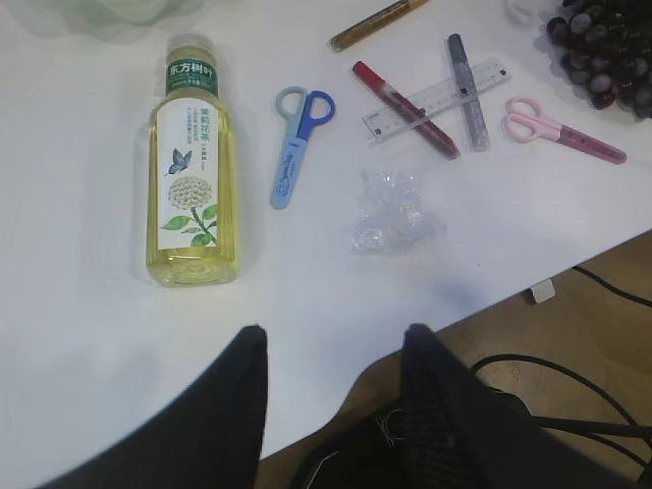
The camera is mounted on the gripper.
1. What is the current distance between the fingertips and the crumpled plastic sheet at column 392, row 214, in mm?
The fingertips are 315 millimetres from the crumpled plastic sheet at column 392, row 214.
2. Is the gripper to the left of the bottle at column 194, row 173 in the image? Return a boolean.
False
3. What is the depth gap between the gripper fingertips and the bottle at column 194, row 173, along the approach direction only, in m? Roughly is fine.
About 0.24 metres.
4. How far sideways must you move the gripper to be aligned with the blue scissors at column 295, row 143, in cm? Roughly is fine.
Probably 3 centimetres to the left.
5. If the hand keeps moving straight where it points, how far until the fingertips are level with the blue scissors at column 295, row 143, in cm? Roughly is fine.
Roughly 33 centimetres ahead of the tips.
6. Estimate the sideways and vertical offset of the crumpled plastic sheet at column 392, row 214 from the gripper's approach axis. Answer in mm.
In the gripper's frame, pointing the fingers straight at the crumpled plastic sheet at column 392, row 214 calls for a shift of 52 millimetres to the right and 69 millimetres down.
